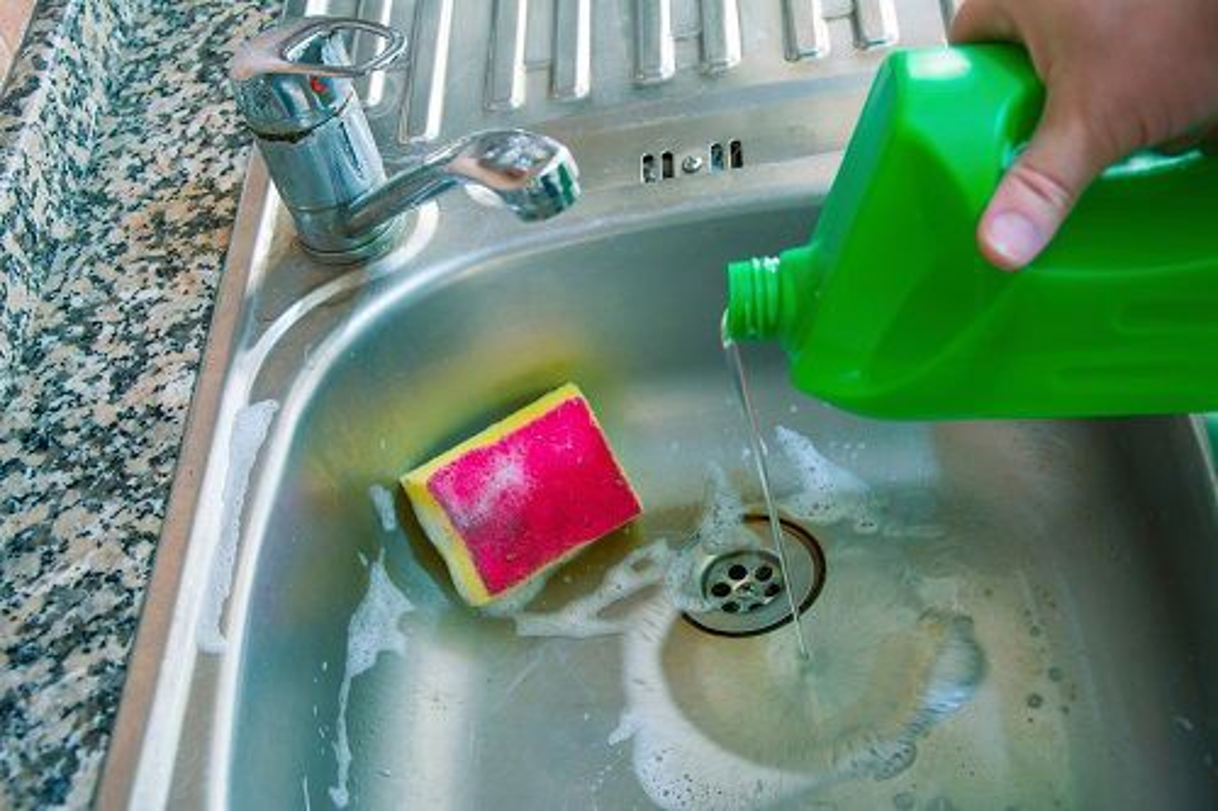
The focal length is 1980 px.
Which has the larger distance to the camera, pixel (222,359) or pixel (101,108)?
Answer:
pixel (101,108)
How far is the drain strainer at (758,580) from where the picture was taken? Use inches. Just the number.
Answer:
39.6
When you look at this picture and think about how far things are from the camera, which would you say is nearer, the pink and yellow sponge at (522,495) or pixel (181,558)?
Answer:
pixel (181,558)
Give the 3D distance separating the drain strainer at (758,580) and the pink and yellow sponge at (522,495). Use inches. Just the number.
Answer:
5.1
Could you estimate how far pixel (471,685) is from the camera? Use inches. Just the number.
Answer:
38.4
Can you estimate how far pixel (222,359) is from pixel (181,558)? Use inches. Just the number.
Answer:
4.7
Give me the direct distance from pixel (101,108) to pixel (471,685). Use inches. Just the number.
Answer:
15.0
